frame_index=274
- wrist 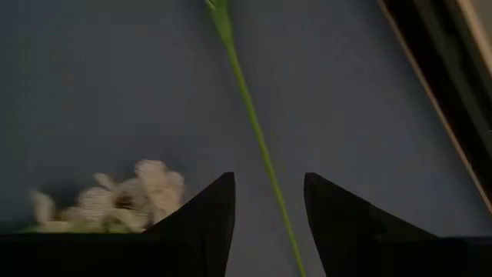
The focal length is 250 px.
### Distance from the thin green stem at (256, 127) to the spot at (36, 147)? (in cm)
~12.2 cm

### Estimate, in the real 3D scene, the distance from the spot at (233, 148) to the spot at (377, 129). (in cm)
~8.7 cm

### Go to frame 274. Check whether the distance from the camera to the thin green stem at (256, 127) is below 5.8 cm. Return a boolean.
false

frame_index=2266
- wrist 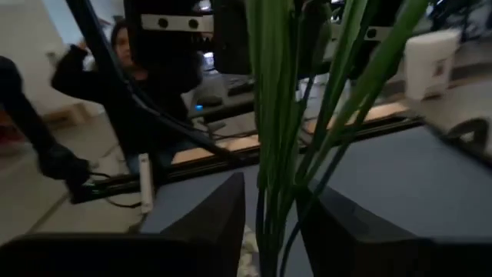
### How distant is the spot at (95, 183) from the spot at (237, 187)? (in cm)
~80.3 cm

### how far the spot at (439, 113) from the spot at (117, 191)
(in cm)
~276.3 cm

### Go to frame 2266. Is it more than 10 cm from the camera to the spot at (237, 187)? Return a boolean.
false

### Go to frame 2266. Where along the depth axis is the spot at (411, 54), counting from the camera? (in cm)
~259.8 cm

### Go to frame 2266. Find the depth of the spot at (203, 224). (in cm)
~6.2 cm

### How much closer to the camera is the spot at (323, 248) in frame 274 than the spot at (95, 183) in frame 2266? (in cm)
65.8 cm

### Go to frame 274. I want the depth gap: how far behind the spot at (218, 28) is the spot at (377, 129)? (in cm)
~2.2 cm

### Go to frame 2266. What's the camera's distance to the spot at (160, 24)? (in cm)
~16.4 cm

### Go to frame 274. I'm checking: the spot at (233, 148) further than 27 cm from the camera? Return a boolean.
false

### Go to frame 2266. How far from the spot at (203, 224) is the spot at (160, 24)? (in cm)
~14.8 cm

